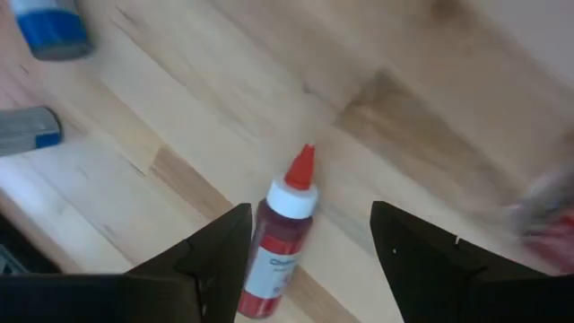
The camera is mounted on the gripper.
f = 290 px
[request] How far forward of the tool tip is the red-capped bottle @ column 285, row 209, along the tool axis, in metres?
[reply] 0.044 metres
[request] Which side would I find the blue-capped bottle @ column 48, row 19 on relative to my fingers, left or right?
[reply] Left
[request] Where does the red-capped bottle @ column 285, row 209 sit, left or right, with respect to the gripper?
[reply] Left
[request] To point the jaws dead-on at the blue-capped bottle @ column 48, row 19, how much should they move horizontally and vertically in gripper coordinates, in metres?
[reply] 0.161 metres to the left, 0.079 metres up
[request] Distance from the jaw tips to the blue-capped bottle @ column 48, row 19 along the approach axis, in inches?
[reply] 4.1 inches
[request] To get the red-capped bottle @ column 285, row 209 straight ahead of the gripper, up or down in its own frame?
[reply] Down
